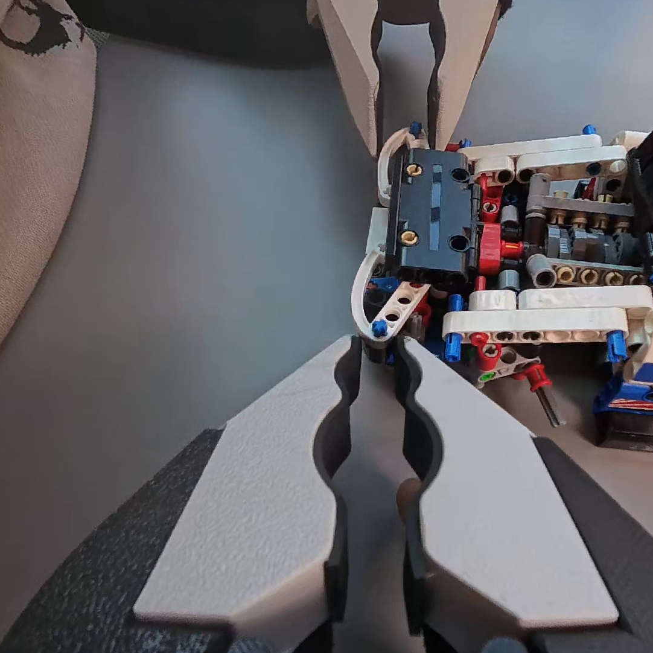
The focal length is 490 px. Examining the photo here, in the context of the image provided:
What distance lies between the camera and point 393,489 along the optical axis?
6.18 inches

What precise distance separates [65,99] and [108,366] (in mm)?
150

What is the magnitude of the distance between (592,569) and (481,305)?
3.92 inches

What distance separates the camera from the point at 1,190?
0.724 ft

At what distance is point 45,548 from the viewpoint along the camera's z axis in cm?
15.7

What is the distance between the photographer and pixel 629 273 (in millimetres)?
147

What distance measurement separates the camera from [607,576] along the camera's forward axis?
6.0cm

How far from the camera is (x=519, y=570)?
6.2 centimetres

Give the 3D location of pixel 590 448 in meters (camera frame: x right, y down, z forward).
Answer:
(0.095, 0.044, 0.158)

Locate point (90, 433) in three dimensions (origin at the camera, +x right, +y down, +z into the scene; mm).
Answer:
(-81, 40, 179)

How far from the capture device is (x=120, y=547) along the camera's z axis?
73mm

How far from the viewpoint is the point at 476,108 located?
0.268 m

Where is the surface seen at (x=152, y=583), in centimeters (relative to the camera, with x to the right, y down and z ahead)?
(-2.3, 3.6, 6.7)

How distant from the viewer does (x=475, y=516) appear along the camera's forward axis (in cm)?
7.2
